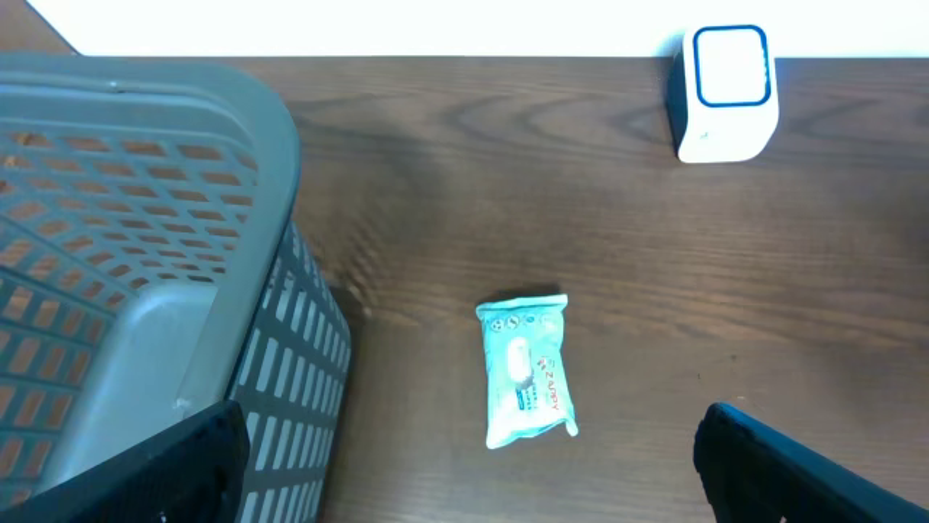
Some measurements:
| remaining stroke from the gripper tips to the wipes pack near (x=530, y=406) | 23 centimetres. |
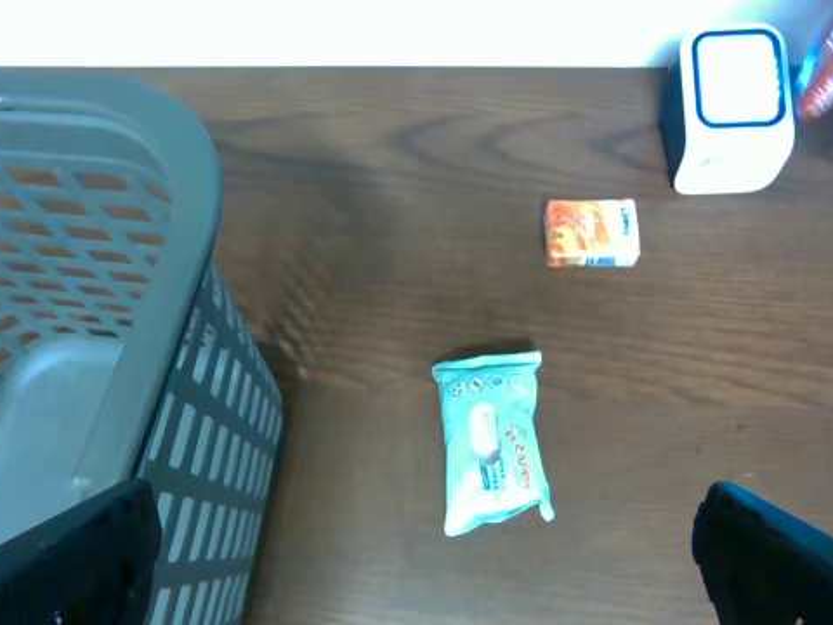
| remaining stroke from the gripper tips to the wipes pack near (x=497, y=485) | 23 centimetres. |
